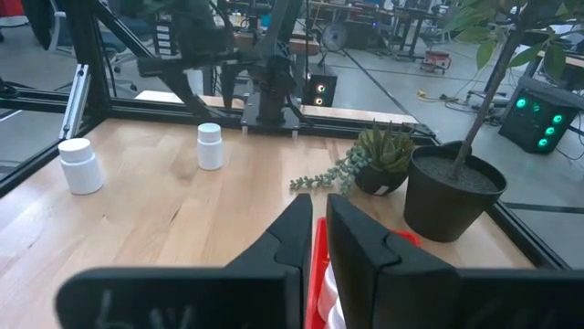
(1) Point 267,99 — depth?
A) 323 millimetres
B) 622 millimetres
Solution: B) 622 millimetres
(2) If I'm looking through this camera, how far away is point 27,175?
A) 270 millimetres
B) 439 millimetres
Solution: B) 439 millimetres
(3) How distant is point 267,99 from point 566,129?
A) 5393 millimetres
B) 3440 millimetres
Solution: B) 3440 millimetres
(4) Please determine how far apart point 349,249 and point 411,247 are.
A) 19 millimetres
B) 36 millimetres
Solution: A) 19 millimetres
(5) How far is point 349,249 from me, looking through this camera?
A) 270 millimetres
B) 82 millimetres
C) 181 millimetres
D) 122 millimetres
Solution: B) 82 millimetres
